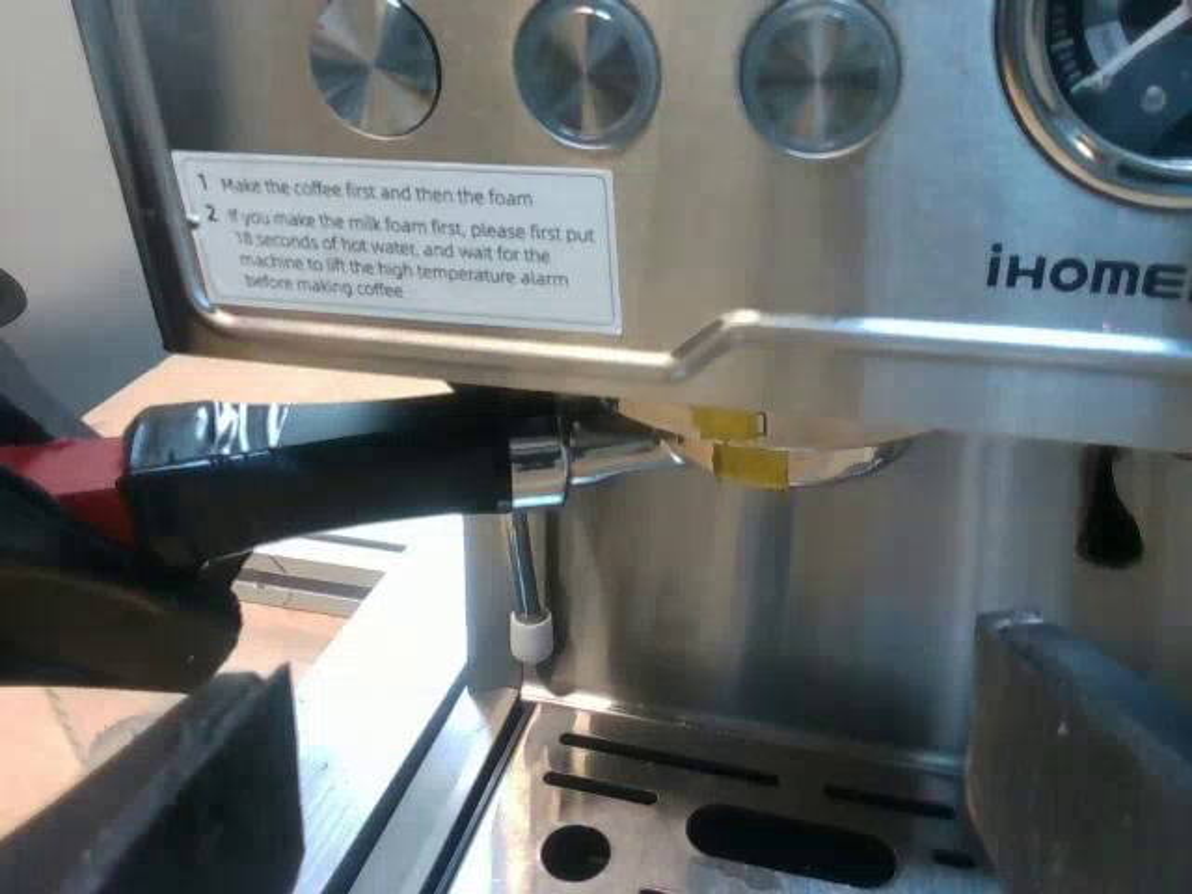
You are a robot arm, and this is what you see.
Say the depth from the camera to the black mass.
It's about 21.9 centimeters away.
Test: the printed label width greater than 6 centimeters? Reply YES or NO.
NO
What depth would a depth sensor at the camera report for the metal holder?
It's about 21.2 centimeters away.
